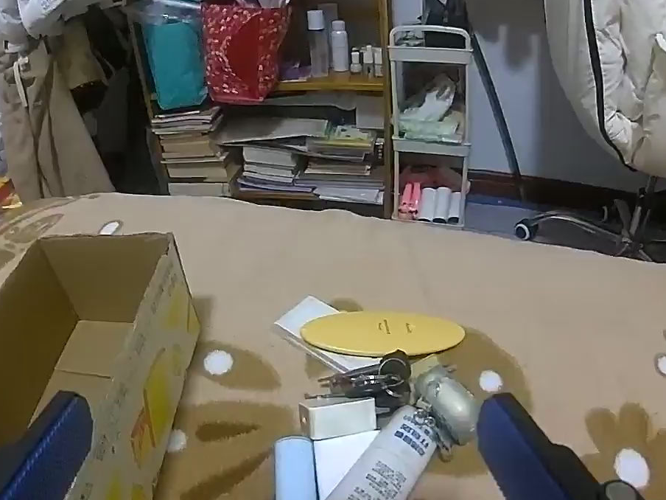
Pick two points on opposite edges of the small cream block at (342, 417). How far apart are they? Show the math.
True size ≈ 5.5 cm
Endpoints: (300, 421), (376, 414)
Apparent size = √((376 - 300)² + (421 - 414)²) = 76 px
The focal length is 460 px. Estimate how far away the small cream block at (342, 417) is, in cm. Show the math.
Distance = focal length × true size / apparent size = 460 × 5.5 / 76 = 33.3 cm
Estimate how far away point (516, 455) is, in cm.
7.9
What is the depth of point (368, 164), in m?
1.222
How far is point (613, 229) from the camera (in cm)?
104.0
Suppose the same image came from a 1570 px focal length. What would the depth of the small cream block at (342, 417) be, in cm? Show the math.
Distance = focal length × true size / apparent size = 1570 × 5.5 / 76 = 113.6 cm
